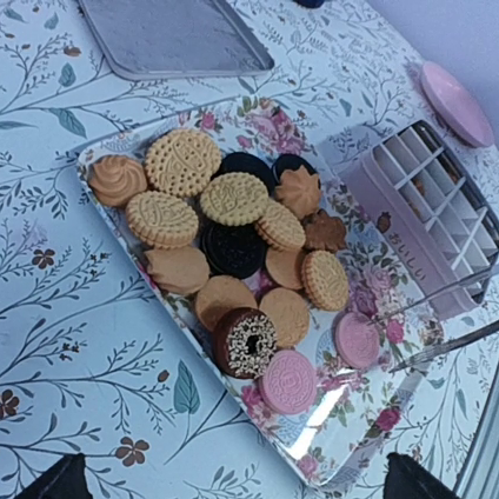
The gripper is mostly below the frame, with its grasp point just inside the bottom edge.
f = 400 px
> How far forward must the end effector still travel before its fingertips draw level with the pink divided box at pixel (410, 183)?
~29.3 cm.
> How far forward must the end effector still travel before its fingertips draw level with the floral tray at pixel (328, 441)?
~12.6 cm.
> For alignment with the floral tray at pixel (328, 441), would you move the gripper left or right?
Right.
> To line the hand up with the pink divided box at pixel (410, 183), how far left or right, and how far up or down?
Right 16.5 cm / up 1.7 cm.
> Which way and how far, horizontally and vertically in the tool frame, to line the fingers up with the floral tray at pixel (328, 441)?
Right 6.6 cm / down 13.2 cm.
